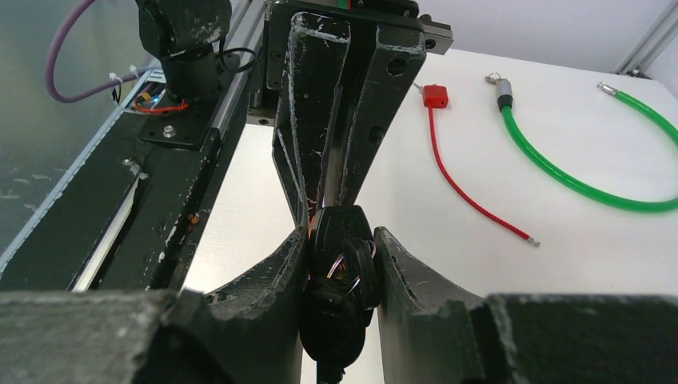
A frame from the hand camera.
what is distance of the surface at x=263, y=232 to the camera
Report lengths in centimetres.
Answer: Its depth is about 33.5 cm.
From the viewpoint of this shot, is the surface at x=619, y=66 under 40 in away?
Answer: Yes
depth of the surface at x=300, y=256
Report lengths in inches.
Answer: Maybe 4.5 in.
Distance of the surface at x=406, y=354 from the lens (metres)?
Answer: It's about 0.079 m away.
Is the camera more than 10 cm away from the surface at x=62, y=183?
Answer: Yes
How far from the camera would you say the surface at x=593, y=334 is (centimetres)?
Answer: It's 3.2 cm away.
